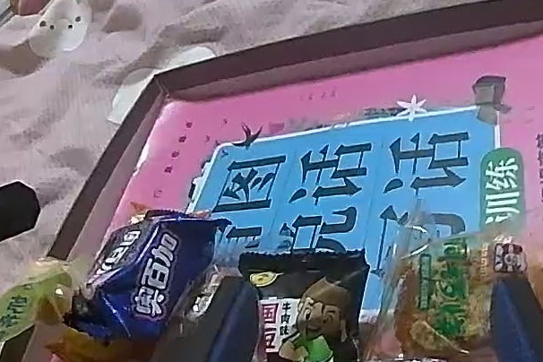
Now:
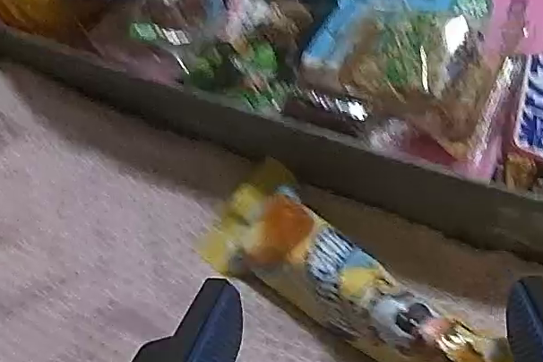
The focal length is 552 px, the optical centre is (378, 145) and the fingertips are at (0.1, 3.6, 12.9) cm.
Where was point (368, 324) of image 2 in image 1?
out of view
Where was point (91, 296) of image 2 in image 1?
out of view
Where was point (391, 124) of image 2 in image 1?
out of view
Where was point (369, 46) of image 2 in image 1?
[413, 300]
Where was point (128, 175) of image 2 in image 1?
out of view
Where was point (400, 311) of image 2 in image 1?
out of view
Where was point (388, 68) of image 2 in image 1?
[439, 322]
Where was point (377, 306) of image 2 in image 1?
out of view
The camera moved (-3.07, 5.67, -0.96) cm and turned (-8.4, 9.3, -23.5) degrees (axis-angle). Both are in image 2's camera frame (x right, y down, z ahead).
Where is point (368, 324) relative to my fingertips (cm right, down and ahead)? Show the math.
Same point in image 1: out of view, so can't triangulate
Estimated depth ≈ 13.5 cm
Right of the camera = (x − centre x) × depth / focal length = (368 − 378) × 13.5 / 552 = -0.2 cm
Down from the camera = (y − centre y) × depth / focal length = (324 − 145) × 13.5 / 552 = 4.4 cm
From the fingertips = (right, down, depth) − fingertips = (-0.2, 4.4, 13.5) − (0.1, 3.6, 12.9) = (-0.3, 0.8, 0.6) cm
Would the fingertips close on that exact spot? maybe
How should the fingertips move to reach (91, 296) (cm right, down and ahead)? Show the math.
Same point in image 1: out of view, so can't triangulate
Estimated depth ≈ 15.0 cm
Right of the camera ≈ -8.9 cm
Down from the camera ≈ 4.7 cm
From the fingertips = (right, down, depth) − fingertips = (-8.9, 4.7, 15.0) − (0.1, 3.6, 12.9) = (-9.0, 1.1, 2.1) cm
Would the fingertips close on that exact spot? no
